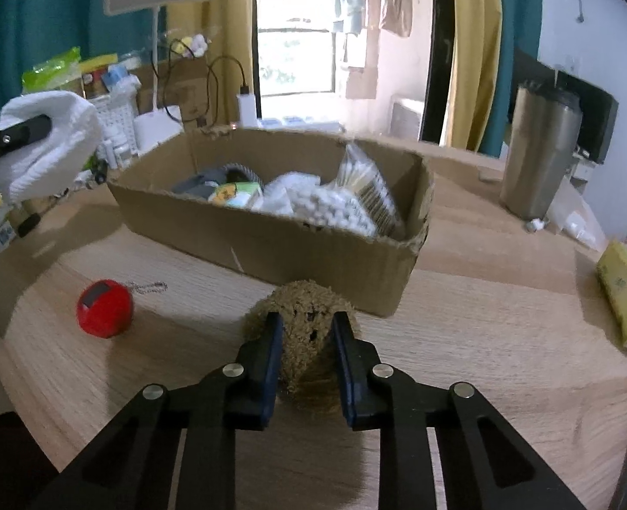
Of pixel [160, 147] and the brown plush toy seen at [306, 312], the lower depth value goes to the brown plush toy seen at [306, 312].
The photo places the cotton-swab bag seen at [354, 199] at a depth of 15.1 cm.
As far as I can tell, the red plush ball seen at [104, 309] is 13.7 cm from the camera.
In this image, the depth of the box seen at [267, 242] is roughly 15.3 cm.
The z-distance from the camera to pixel [320, 230] is 12.8 cm.
Pixel [107, 121] sits 33.9 cm from the camera.
